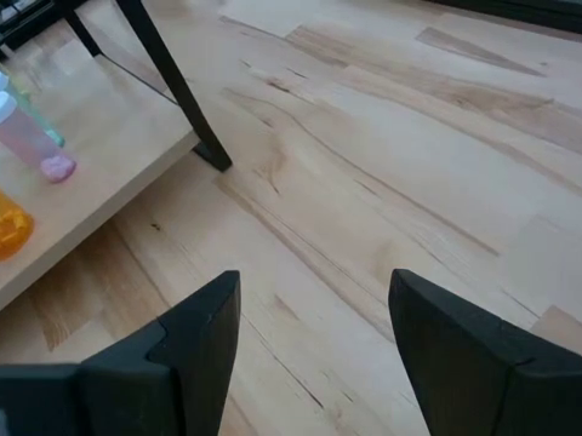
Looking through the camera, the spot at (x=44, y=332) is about 25.6 cm away.
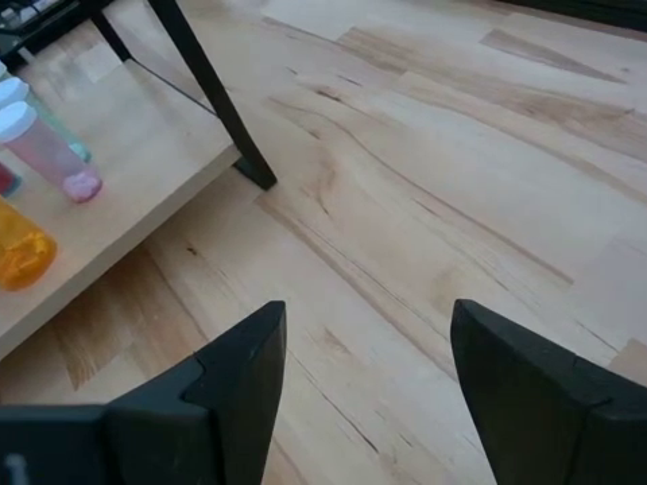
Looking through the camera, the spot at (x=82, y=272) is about 24.8 cm away.
